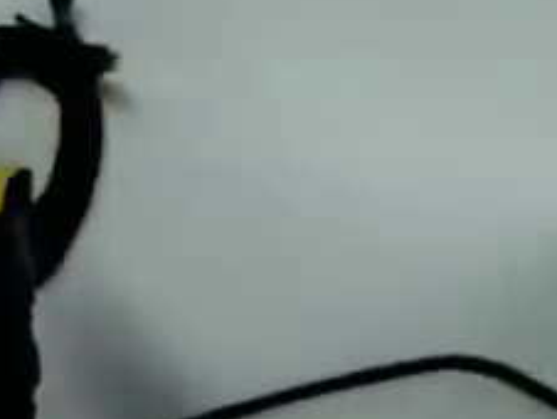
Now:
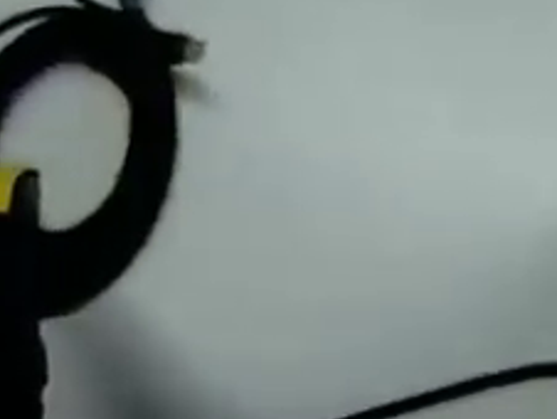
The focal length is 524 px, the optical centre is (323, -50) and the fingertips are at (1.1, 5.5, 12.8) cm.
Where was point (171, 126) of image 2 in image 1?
[98, 132]
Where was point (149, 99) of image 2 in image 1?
[76, 109]
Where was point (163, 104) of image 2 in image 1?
[91, 112]
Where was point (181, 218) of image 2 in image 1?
[107, 216]
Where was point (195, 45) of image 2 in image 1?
[109, 56]
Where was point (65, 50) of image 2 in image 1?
[10, 67]
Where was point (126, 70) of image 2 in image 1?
[60, 82]
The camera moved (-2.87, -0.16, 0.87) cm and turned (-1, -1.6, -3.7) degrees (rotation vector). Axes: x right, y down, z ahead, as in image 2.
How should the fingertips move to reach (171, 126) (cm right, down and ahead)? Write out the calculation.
Match in image 1: (98, 132)
Lens distortion: too large to triangulate
Depth ~ 15.6 cm
Right of the camera ~ -4.9 cm
Down from the camera ~ 5.7 cm
From the fingertips = (right, down, depth) - fingertips = (-4.9, 5.7, 15.6) - (1.1, 5.5, 12.8) = (-6.0, 0.2, 2.8) cm
Would closing now pinch that exact spot? no
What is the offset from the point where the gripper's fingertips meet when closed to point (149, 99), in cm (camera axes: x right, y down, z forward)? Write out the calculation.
Match in image 1: (76, 109)
Lens distortion: too large to triangulate
Depth ~ 16.1 cm
Right of the camera ~ -5.8 cm
Down from the camera ~ 4.9 cm
From the fingertips = (right, down, depth) - fingertips = (-5.8, 4.9, 16.1) - (1.1, 5.5, 12.8) = (-6.9, -0.6, 3.3) cm
Would closing now pinch that exact spot? no
